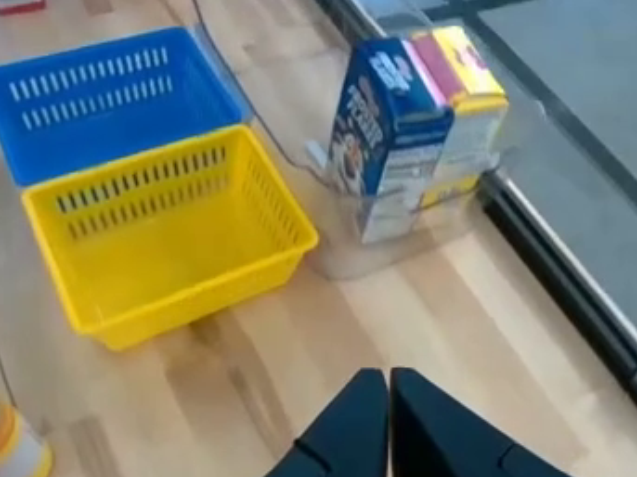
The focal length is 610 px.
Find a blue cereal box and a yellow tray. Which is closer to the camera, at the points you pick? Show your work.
Blue cereal box: pixel (392, 123), depth ≈ 34.4 cm
Yellow tray: pixel (173, 229), depth ≈ 43.1 cm
Compare the depths: 34.4 < 43.1
Closer: blue cereal box
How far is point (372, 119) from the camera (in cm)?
36.9
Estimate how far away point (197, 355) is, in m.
0.389
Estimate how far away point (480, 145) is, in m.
0.384
